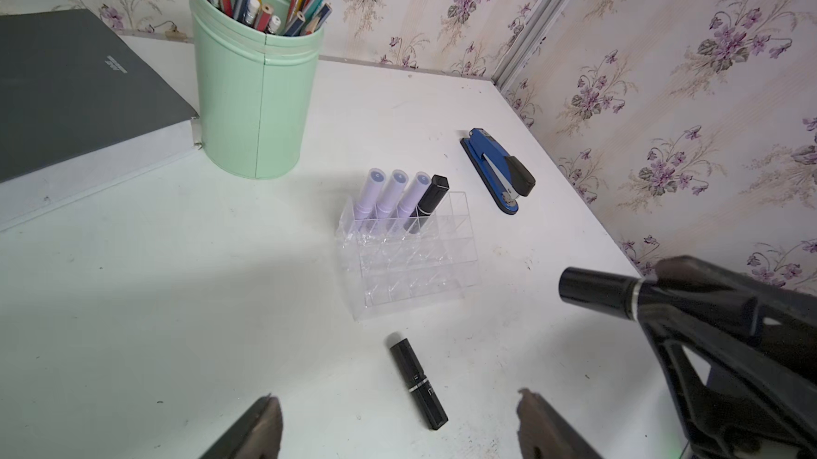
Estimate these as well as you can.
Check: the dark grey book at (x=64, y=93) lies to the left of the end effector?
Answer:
Yes.
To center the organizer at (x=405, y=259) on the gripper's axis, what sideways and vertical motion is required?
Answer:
The sideways and vertical offset from the gripper's axis to the organizer at (x=405, y=259) is 5 millimeters to the right and 104 millimeters down.
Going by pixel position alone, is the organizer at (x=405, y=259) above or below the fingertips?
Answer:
In the picture, the organizer at (x=405, y=259) is above the fingertips.
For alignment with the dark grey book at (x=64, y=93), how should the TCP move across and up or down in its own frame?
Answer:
The in-plane displacement from the gripper axis to the dark grey book at (x=64, y=93) amounts to 292 millimeters to the left and 68 millimeters up.
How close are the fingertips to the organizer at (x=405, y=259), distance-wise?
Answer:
The distance from the fingertips to the organizer at (x=405, y=259) is 274 millimeters.
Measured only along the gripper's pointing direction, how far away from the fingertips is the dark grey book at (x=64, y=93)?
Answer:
Along where the gripper points, the separation between its tips and the dark grey book at (x=64, y=93) is 228 millimeters.
